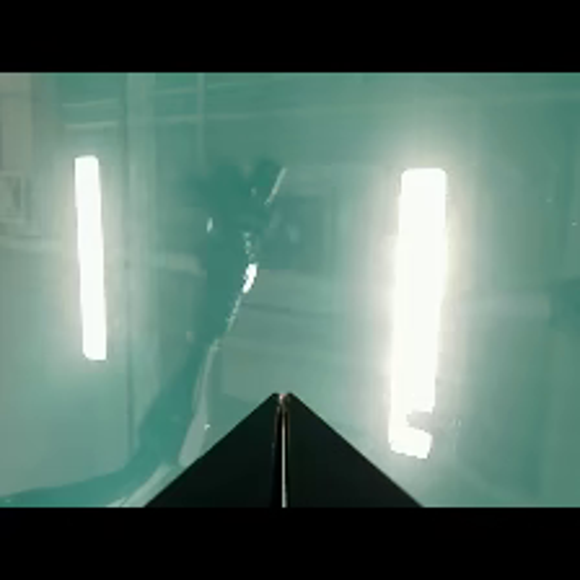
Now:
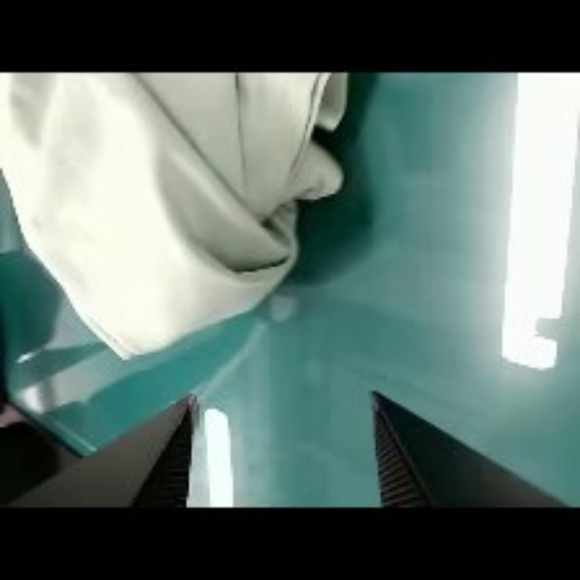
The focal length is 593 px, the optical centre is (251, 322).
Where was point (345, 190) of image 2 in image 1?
moved
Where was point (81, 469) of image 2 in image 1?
on the gripper
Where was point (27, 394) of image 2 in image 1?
out of view
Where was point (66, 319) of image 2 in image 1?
out of view
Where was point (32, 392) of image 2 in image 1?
out of view
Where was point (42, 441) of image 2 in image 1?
out of view
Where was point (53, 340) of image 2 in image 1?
out of view
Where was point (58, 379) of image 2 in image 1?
out of view
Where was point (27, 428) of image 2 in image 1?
out of view
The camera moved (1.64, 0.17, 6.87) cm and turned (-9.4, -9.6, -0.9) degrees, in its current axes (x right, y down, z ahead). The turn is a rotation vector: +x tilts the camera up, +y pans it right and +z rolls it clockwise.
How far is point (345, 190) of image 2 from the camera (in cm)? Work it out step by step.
Match in image 1: it moved, so can't triangulate
Depth ≈ 27.7 cm
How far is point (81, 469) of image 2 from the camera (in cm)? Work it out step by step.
Match in image 1: it moves with the camera, so can't triangulate
Depth ≈ 12.0 cm
